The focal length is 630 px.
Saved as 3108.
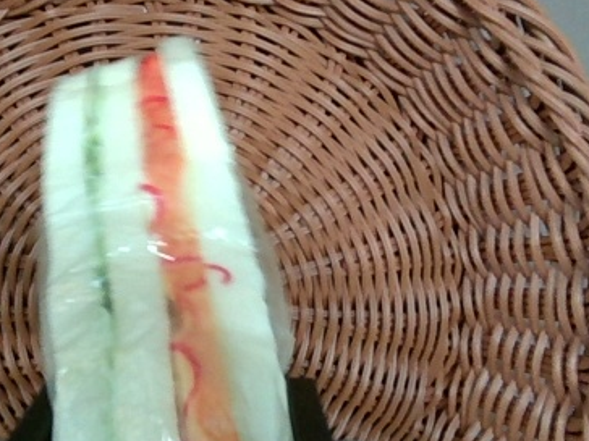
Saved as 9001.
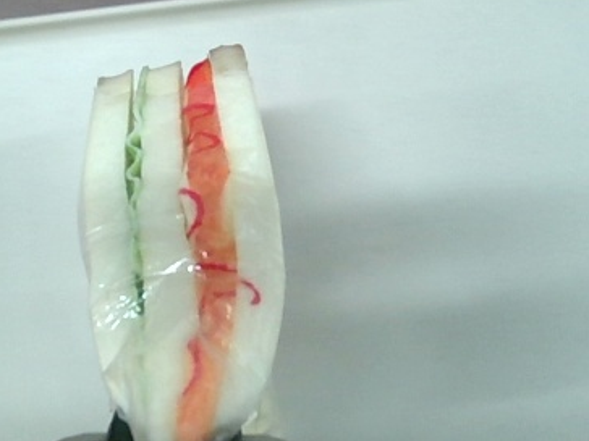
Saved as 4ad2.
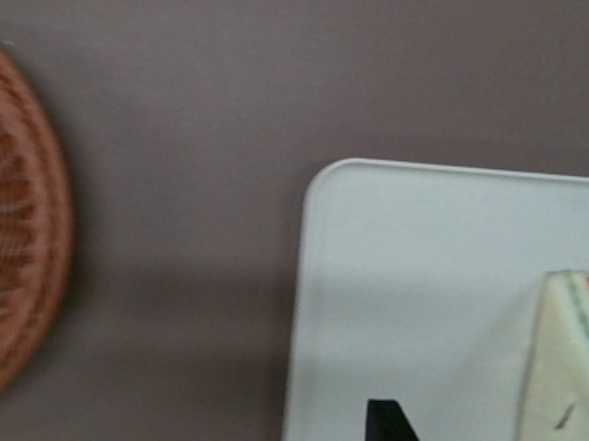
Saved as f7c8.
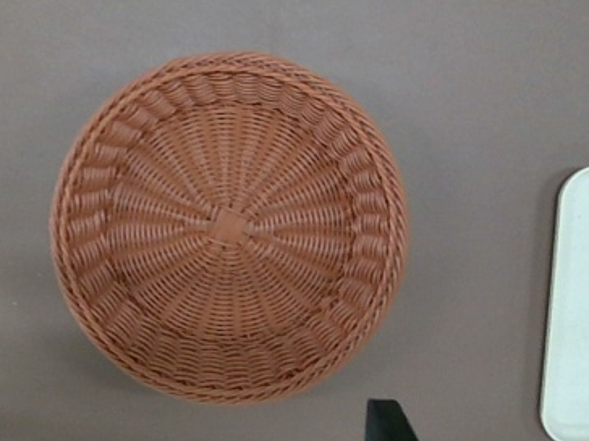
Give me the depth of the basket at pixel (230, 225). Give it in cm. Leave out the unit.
55.2
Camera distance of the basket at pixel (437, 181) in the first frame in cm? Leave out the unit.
23.0
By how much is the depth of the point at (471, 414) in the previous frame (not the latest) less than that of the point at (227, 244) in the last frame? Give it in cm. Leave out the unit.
8.5
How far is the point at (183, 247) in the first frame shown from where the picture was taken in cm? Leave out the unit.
14.2
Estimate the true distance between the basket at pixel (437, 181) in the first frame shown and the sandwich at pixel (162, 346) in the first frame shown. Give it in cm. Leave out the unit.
13.1
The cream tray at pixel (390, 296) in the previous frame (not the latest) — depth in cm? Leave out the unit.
45.3
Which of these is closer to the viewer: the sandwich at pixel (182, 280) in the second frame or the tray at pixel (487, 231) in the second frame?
sandwich
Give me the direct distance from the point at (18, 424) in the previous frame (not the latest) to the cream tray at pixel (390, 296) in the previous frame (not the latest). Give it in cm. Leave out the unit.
28.2
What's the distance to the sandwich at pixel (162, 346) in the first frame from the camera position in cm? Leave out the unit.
13.3
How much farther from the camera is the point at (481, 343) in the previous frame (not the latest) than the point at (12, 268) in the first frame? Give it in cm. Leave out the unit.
25.4
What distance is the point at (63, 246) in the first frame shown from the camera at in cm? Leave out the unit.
14.0
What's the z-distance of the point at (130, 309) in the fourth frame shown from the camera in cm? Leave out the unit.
54.7
